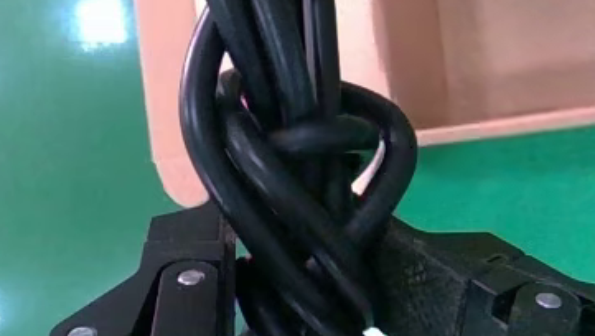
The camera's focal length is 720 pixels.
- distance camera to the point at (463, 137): 358 millimetres.
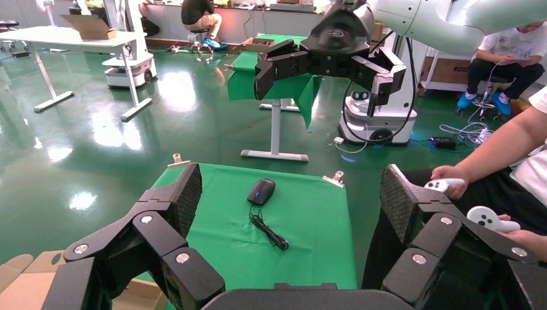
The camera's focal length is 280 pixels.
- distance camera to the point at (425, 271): 79 millimetres.
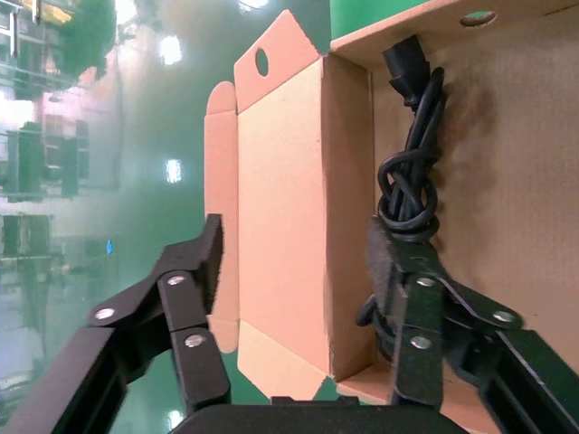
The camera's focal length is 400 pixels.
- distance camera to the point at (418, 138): 254 millimetres.
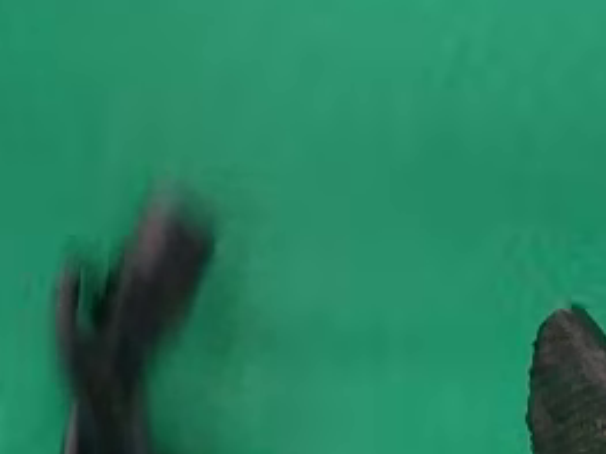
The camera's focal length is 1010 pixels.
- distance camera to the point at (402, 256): 282 millimetres.
